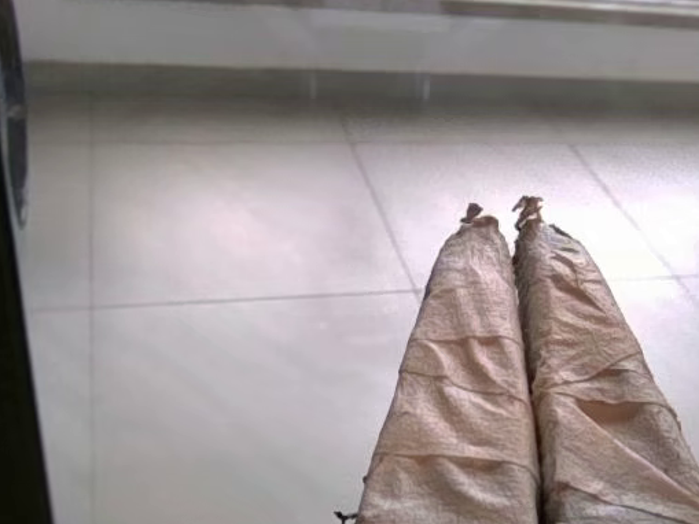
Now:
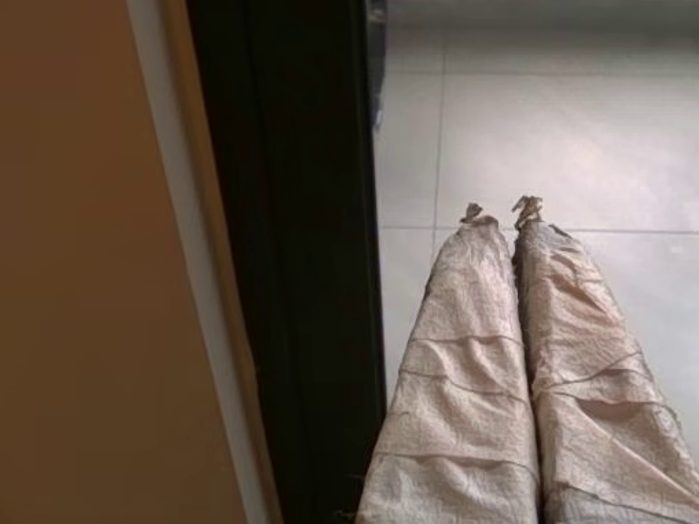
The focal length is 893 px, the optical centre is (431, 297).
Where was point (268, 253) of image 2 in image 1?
out of view
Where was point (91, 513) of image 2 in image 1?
out of view
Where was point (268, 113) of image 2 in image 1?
out of view
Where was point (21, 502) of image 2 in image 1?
out of view
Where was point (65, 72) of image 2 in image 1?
out of view
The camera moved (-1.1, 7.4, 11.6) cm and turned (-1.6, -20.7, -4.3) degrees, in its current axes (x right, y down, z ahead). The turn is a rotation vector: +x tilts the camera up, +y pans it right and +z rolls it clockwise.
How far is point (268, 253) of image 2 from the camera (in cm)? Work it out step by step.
Match in image 1: out of view, so can't triangulate
Depth: about 80.4 cm
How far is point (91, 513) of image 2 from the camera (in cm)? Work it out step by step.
Match in image 1: out of view, so can't triangulate
Depth: about 97.2 cm
